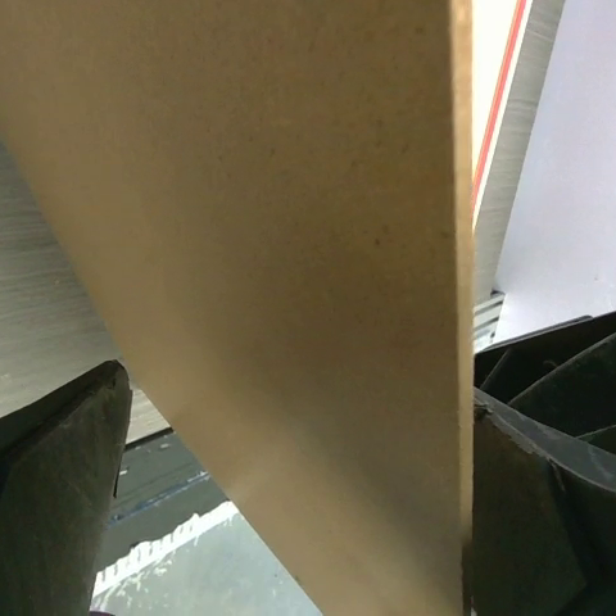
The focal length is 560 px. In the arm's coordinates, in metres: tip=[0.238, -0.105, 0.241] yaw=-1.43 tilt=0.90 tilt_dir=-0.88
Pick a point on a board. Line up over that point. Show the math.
Board: pixel (290, 257)
Spot straight below the gripper: (266, 368)
Error right in the picture ≈ -0.021 m (measured in the arm's xy plane; from this camera angle, the point appears right of the landing spot)
Error up in the picture ≈ 0.045 m
Picture right, in the arm's axes = (cos(yaw), sin(yaw)) = (cos(-1.43), sin(-1.43)) = (0.140, -0.990)
Picture up, in the arm's axes = (-sin(yaw), cos(yaw)) = (0.990, 0.140)
Move = error right × picture right + error up × picture up = -0.021 × (0.140, -0.990) + 0.045 × (0.990, 0.140) = (0.042, 0.027) m
Target = tip + move = (0.238, -0.105) + (0.042, 0.027) = (0.280, -0.078) m
Distance to move = √(0.042² + 0.027²) = 0.050 m
Already lined up (within 0.02 m)? 0.050 ≥ 0.02, so no
